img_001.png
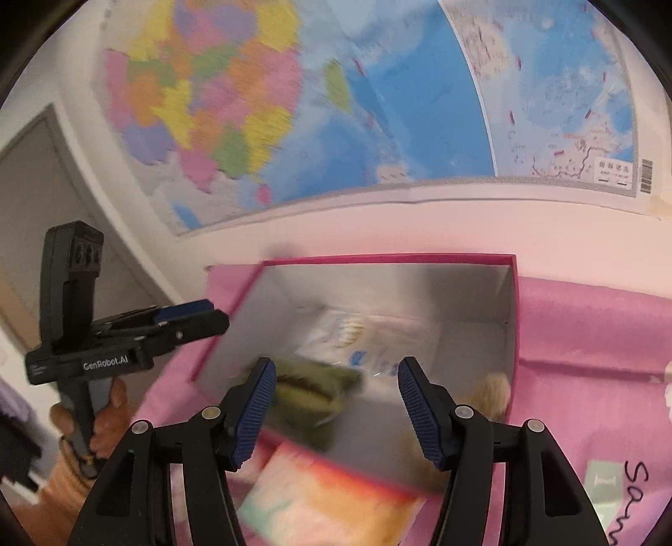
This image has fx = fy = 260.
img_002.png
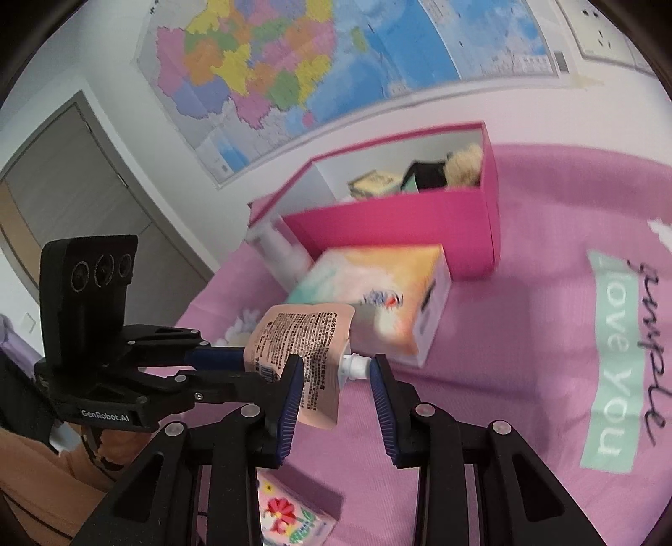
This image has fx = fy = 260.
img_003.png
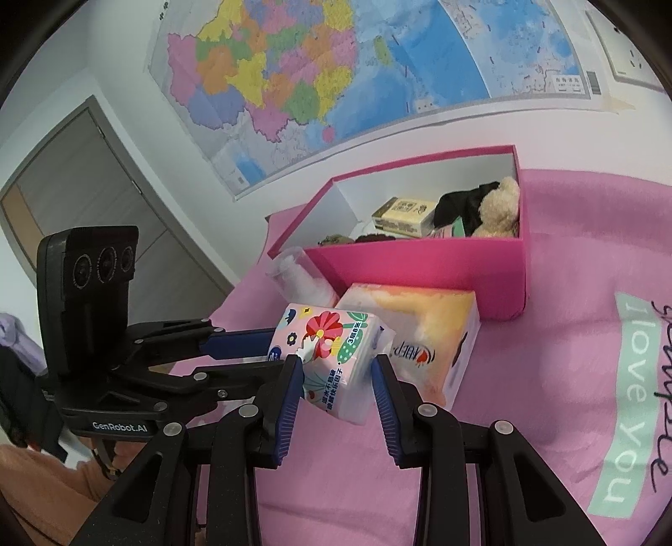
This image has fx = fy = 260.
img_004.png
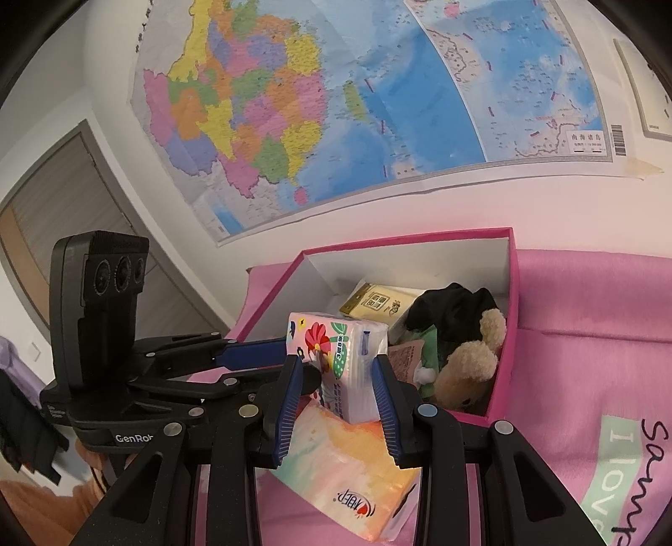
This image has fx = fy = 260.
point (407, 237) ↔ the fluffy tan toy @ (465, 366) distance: 16.9 centimeters.
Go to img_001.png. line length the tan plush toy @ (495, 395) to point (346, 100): 23.1 centimeters.
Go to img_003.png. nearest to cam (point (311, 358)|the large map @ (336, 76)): Point (311, 358).
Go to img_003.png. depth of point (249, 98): 38.6 centimeters.
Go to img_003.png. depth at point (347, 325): 12.5 centimeters.
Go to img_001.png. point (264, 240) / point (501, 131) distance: 35.5 centimeters.
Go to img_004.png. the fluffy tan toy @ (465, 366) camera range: 12.6 centimeters.
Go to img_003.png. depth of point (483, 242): 14.9 centimeters.
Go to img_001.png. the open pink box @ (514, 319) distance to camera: 14.6 centimeters.
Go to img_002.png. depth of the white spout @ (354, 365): 12.5 centimeters.
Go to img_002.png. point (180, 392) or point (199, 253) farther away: Point (199, 253).
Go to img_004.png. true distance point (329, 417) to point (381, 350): 11.5 centimeters.
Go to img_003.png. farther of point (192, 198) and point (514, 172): Point (192, 198).
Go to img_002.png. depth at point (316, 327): 14.8 centimeters.
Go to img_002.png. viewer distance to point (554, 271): 16.6 centimeters.
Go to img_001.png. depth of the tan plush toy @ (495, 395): 10.7 centimeters.
